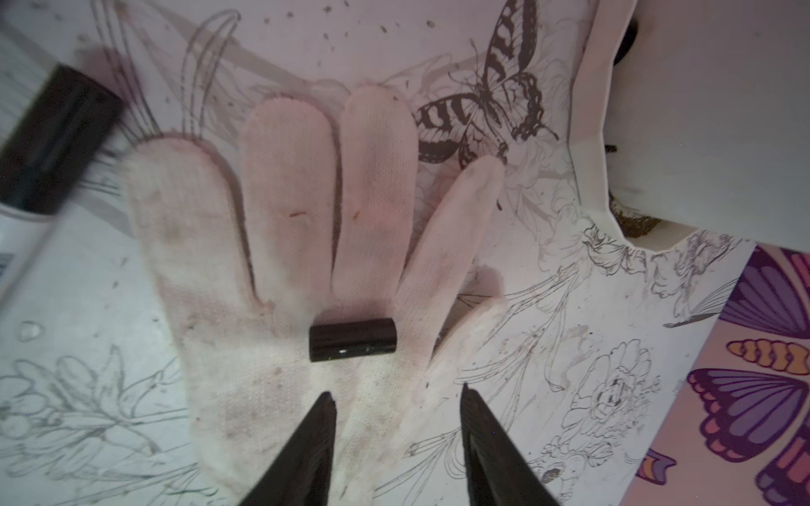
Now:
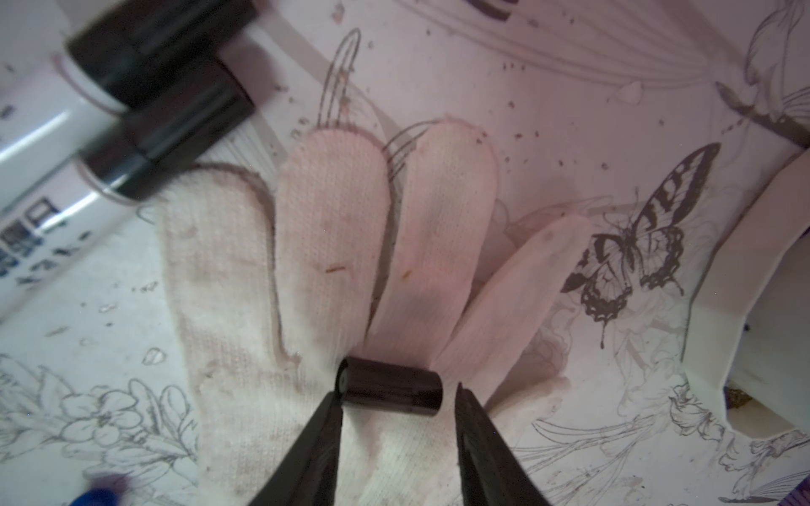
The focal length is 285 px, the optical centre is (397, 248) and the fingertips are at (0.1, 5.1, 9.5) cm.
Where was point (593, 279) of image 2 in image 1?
[465, 142]
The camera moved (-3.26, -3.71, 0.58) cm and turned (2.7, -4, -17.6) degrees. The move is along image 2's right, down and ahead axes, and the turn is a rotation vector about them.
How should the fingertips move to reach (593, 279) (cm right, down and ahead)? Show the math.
Same point in image 1: (465, 142)
Lens distortion: small, but non-square pixels can throw off triangulation
Estimated depth ≈ 11.8 cm
Right of the camera = (x - centre x) · depth / focal length = (593 - 397) · 11.8 / 285 = 8.1 cm
Down from the camera = (y - centre y) · depth / focal length = (279 - 248) · 11.8 / 285 = 1.3 cm
From the fingertips = (right, down, depth) - fingertips = (8.1, 1.3, 11.8) - (0.1, 5.1, 9.5) = (8.0, -3.8, 2.3) cm
Between the fingers? no
